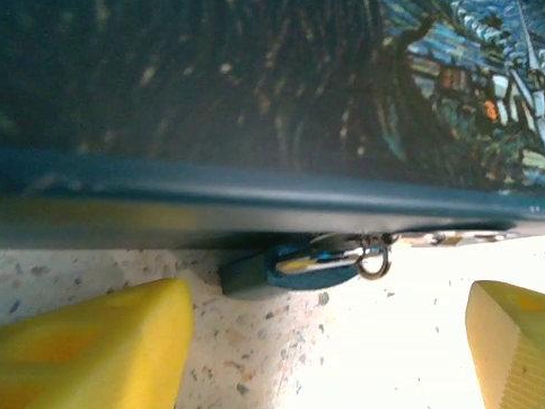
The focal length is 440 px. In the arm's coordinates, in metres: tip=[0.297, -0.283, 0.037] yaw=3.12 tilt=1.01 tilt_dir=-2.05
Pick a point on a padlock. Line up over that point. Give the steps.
Padlock: pixel (300, 264)
Going straight down, the gripper lands at: (270, 305)
Gap right in the picture ≈ -0.012 m, ignoring height (the point only appears right of the landing spot because of the viewpoint)
Gap up in the picture ≈ 0.007 m
Picture right, in the arm's axes = (cos(yaw), sin(yaw)) = (cos(3.12), sin(3.12)) = (-1.000, 0.022)
Picture up, in the arm's axes = (-sin(yaw), cos(yaw)) = (-0.022, -1.000)
Move = gap right · picture right + gap up · picture up = -0.012 · (-1.000, 0.022) + 0.007 · (-0.022, -1.000) = (0.012, -0.007) m
New position = tip + move = (0.297, -0.283) + (0.012, -0.007) = (0.309, -0.290) m
Length of the move = √(0.012² + (-0.007)²) = 0.014 m
Already lined up (within 0.02 m)? 0.014 < 0.02, so yes
